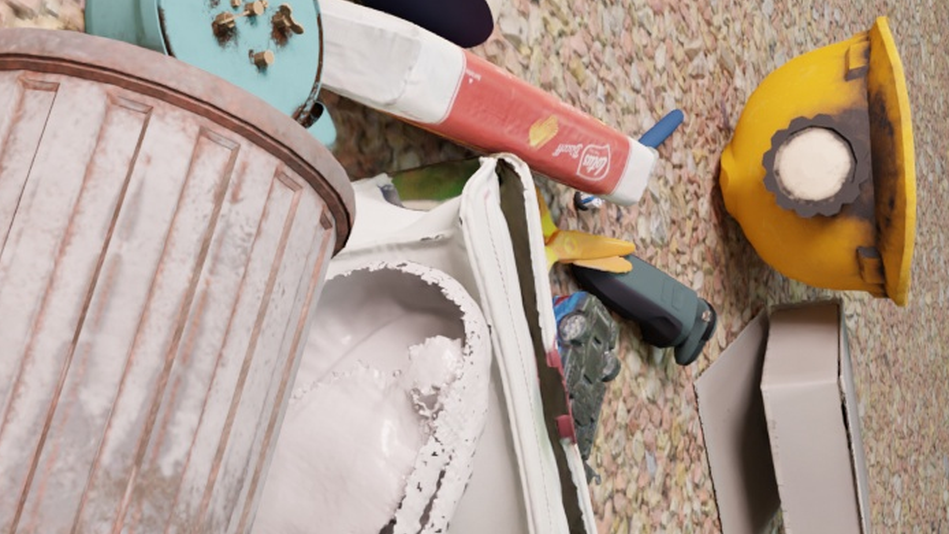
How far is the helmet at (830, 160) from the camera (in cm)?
91.8
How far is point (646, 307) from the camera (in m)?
0.756
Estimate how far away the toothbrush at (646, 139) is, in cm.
80.4
